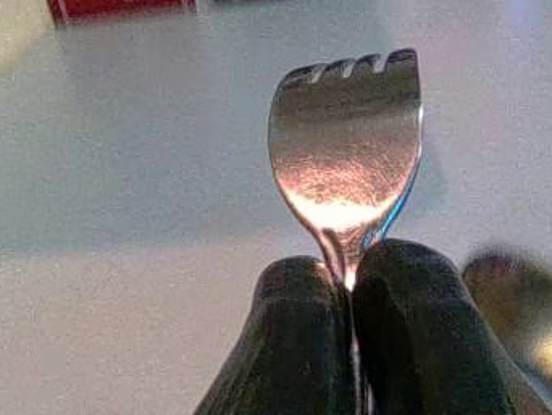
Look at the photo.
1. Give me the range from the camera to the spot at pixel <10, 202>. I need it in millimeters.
approximately 356 mm
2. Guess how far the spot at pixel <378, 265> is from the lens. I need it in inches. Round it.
approximately 4 in
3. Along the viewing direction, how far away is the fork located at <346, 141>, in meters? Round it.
approximately 0.12 m
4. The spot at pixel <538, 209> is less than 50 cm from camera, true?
yes
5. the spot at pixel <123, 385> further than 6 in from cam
yes
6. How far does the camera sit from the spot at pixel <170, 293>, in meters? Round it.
approximately 0.27 m
